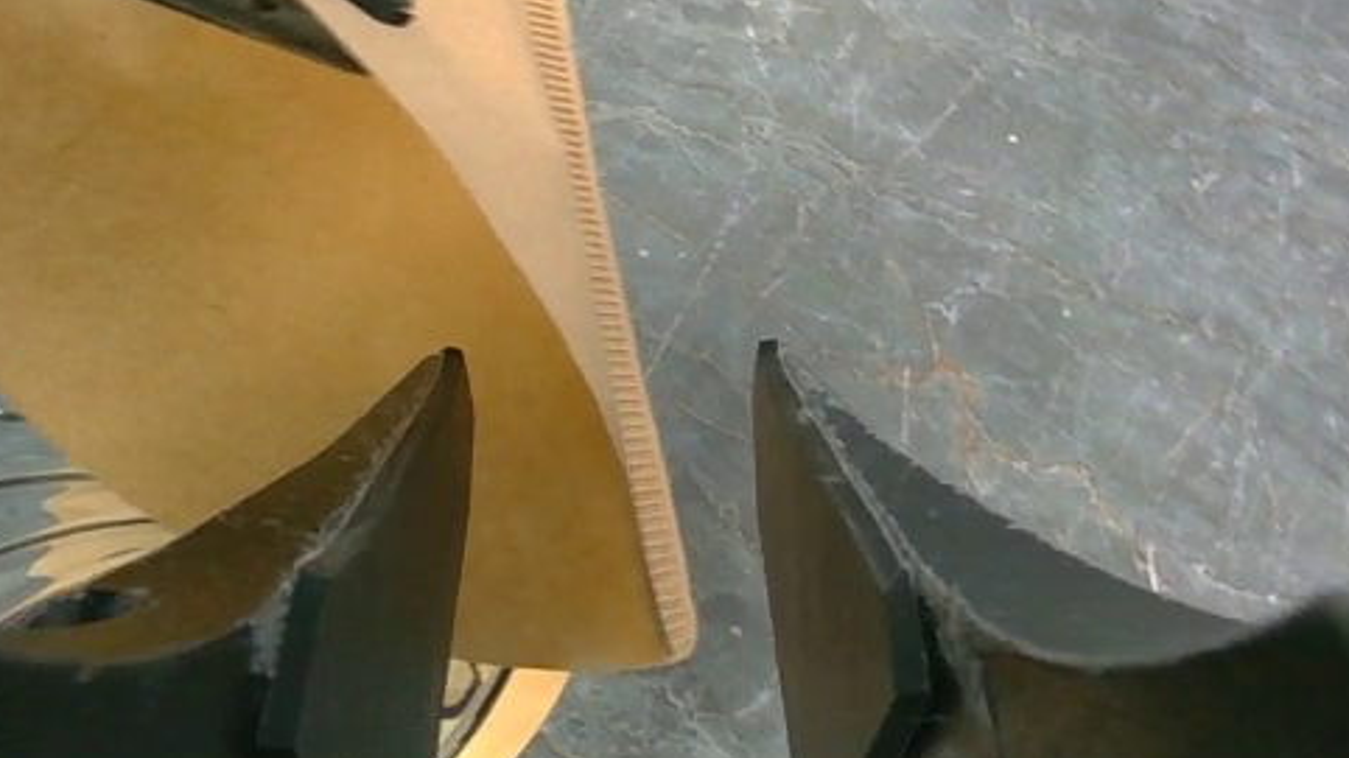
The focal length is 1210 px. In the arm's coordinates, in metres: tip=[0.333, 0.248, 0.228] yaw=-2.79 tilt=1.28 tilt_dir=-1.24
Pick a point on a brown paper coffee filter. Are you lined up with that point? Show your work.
Brown paper coffee filter: at (57, 155)
Going straight down, the gripper lands at: (565, 590)
Offset right in the image: about -0.075 m
Offset up in the image: about 0.033 m
Image right, in the arm's axes = (cos(yaw), sin(yaw)) = (cos(-2.79), sin(-2.79)) = (-0.939, -0.344)
Image up, in the arm's axes = (-sin(yaw), cos(yaw)) = (0.344, -0.939)
Move = offset right * image right + offset up * image up = -0.075 * (-0.939, -0.344) + 0.033 * (0.344, -0.939) = (0.082, -0.005) m
Target = tip + move = (0.333, 0.248) + (0.082, -0.005) = (0.415, 0.243) m
Distance to move = sqrt(0.082^2 + (-0.005)^2) = 0.082 m
Lined up (within 0.02 m)? 0.082 >= 0.02, so no
